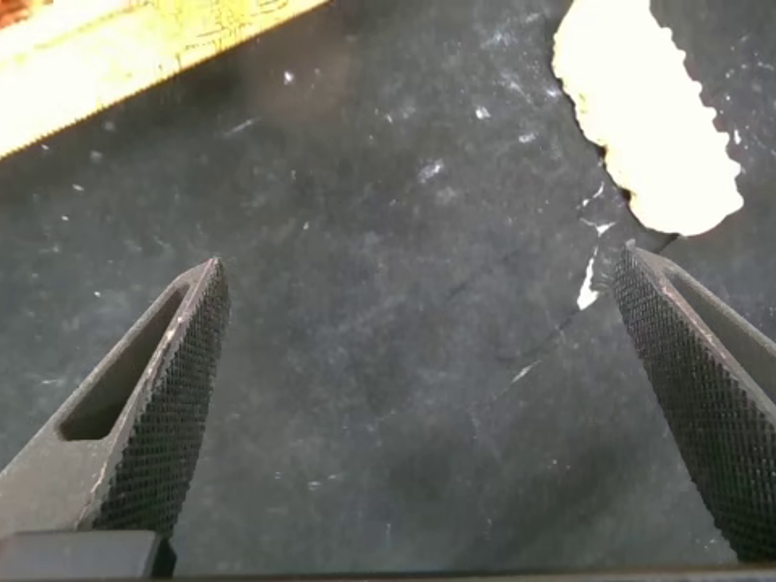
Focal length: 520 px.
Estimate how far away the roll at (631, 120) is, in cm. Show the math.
Actual span ≈ 7.4 cm
Edges: (592, 142), (699, 84)
Span in the image = sqrt((699 - 592)^2 + (142 - 84)^2) = 122 px
Depth = focal length * actual span / span in the image = 520 * 7.4 / 122 = 31.5 cm
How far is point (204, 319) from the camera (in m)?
0.105
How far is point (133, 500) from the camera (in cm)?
7.5
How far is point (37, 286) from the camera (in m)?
0.239
